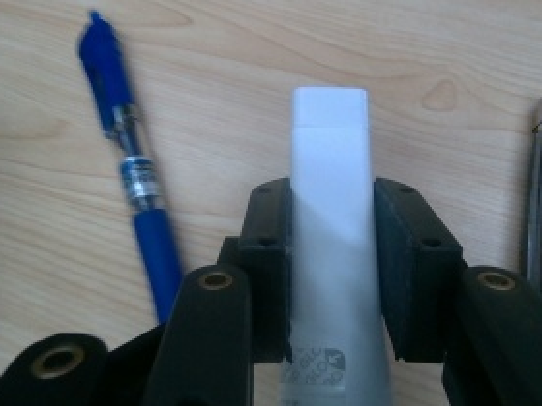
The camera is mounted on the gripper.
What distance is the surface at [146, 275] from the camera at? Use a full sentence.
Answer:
Looking through the camera, the surface at [146, 275] is about 5.2 in away.
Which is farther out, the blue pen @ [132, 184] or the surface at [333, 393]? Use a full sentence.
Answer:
Checking the blue pen @ [132, 184] against the surface at [333, 393], the farther from the camera turns out to be the blue pen @ [132, 184].
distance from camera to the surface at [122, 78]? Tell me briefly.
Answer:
The depth of the surface at [122, 78] is 6.2 in.
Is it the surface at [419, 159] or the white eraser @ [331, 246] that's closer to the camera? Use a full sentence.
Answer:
When the surface at [419, 159] and the white eraser @ [331, 246] are compared by distance to the camera, the closer is the white eraser @ [331, 246].
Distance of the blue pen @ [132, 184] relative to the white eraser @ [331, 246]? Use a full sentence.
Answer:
The straight-line distance between the white eraser @ [331, 246] and the blue pen @ [132, 184] is 3.0 in.
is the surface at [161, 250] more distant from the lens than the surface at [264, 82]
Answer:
no
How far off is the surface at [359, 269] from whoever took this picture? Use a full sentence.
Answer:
The surface at [359, 269] lies at roughly 3.5 in from the camera.
